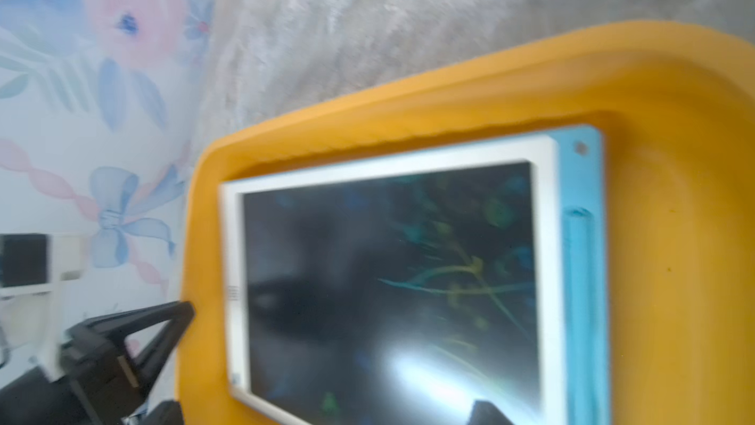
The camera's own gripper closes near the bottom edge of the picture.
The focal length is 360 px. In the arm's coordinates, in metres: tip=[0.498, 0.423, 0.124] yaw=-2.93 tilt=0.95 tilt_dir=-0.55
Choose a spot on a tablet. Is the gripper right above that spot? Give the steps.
Tablet: at (400, 279)
Spot straight below the gripper: (506, 348)
Offset right in the image ≈ -0.058 m
Offset up in the image ≈ 0.030 m
Image right, in the arm's axes = (cos(yaw), sin(yaw)) = (cos(-2.93), sin(-2.93)) = (-0.978, -0.210)
Image up, in the arm's axes = (-sin(yaw), cos(yaw)) = (0.210, -0.978)
Move = offset right × image right + offset up × image up = -0.058 × (-0.978, -0.210) + 0.030 × (0.210, -0.978) = (0.063, -0.017) m
New position = tip + move = (0.498, 0.423) + (0.063, -0.017) = (0.561, 0.406) m
Length of the move = √(0.063² + (-0.017)²) = 0.065 m
Lined up (within 0.02 m)? 0.065 ≥ 0.02, so no
